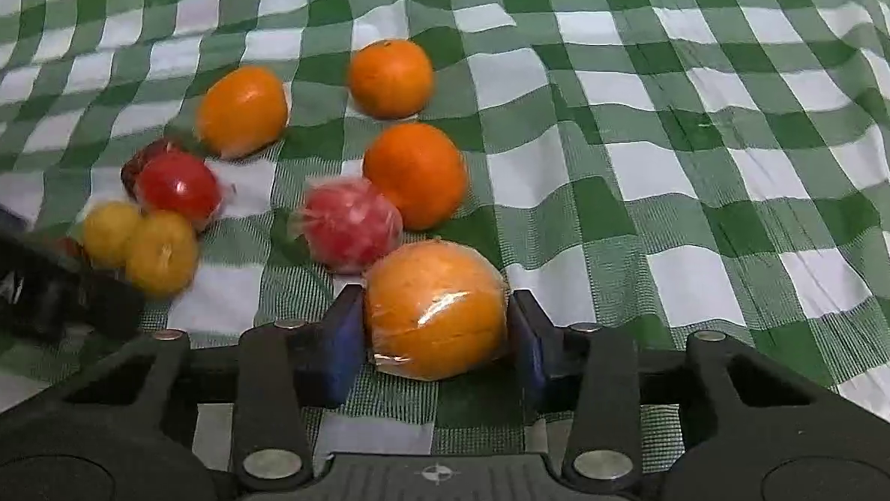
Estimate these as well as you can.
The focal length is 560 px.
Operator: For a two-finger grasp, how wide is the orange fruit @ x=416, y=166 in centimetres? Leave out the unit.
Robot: 2.7
